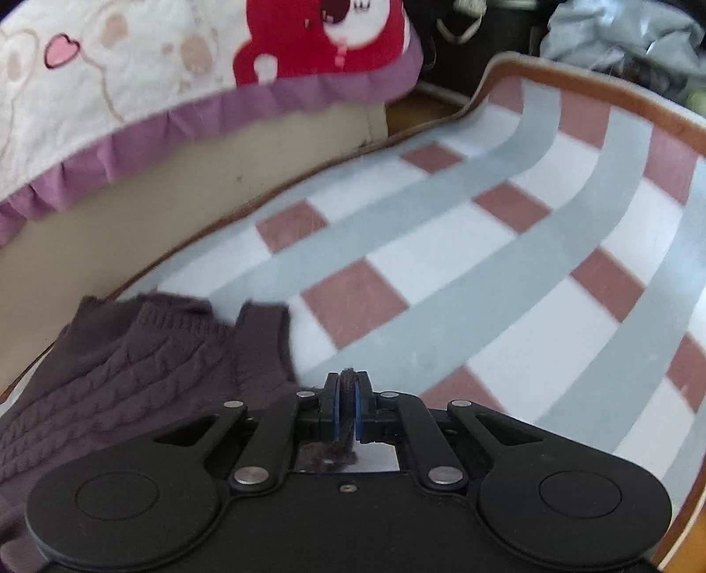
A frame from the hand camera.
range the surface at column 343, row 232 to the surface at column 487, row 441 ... 284 mm
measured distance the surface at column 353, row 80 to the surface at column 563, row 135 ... 284 mm
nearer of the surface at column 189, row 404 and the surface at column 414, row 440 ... the surface at column 414, row 440
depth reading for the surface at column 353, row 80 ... 317 mm
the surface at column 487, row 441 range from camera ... 67 mm
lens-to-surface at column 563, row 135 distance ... 325 mm
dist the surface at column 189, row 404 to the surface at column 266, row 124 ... 306 mm
